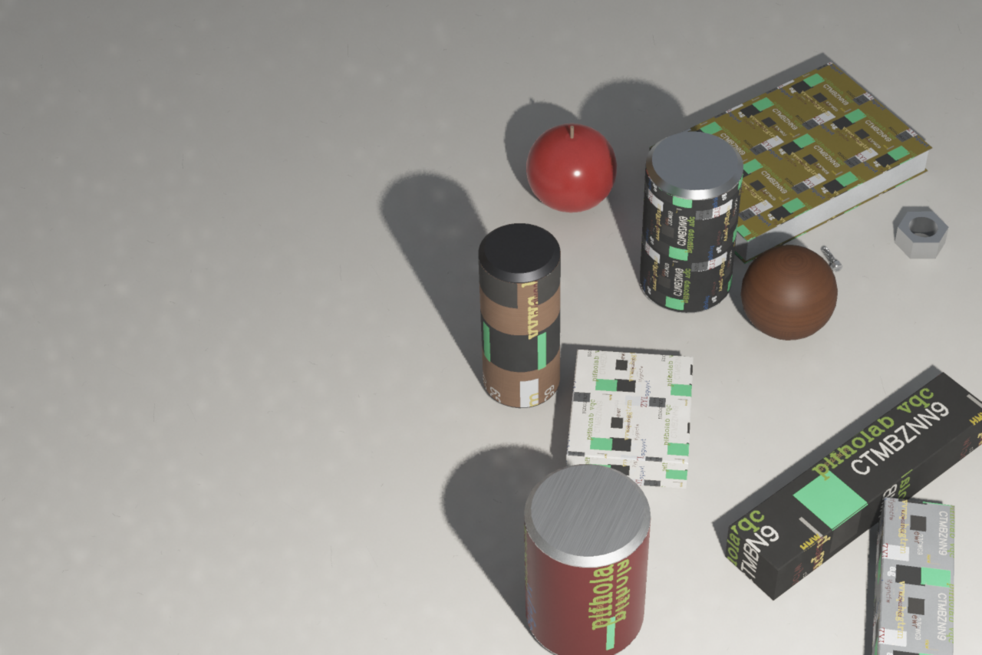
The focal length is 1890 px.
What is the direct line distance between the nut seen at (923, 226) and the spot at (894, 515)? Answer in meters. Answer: 0.29 m
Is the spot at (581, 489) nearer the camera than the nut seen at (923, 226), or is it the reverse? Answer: the spot at (581, 489)
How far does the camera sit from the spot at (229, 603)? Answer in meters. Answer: 1.20 m
